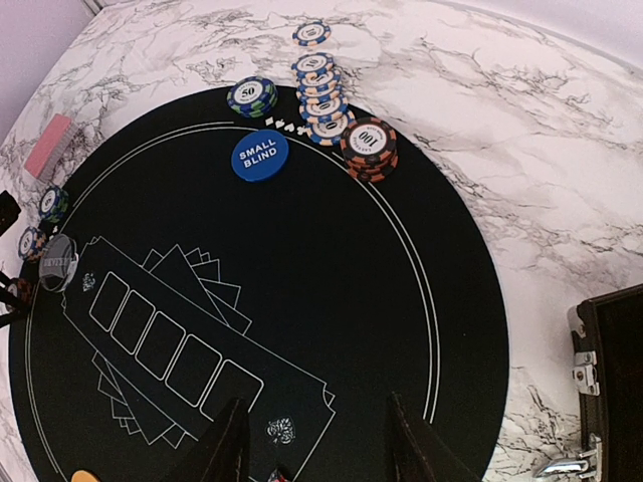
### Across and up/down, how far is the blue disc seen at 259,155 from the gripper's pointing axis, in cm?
4.3 centimeters left, 3.0 centimeters up.

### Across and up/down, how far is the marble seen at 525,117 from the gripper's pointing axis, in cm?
17.5 centimeters right, 7.3 centimeters up.

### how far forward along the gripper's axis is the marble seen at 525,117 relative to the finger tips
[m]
Roughly 0.193 meters.

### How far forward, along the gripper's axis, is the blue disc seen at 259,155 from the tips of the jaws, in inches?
8.3 inches forward.

